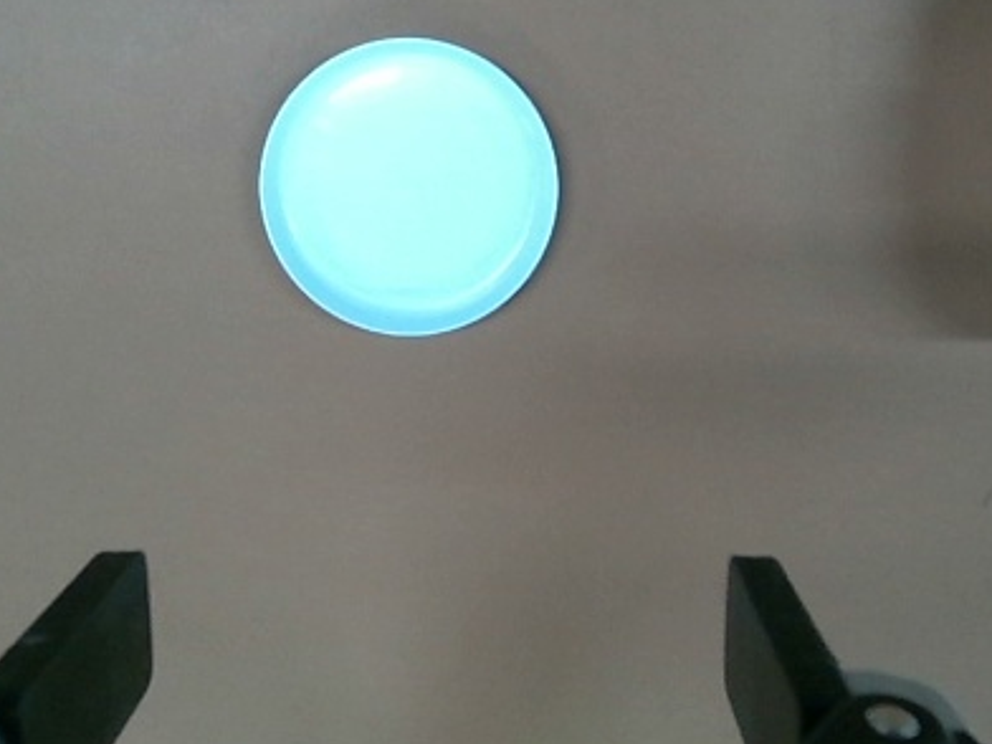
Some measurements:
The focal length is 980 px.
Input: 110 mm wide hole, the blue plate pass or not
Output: no
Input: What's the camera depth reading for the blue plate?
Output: about 619 mm
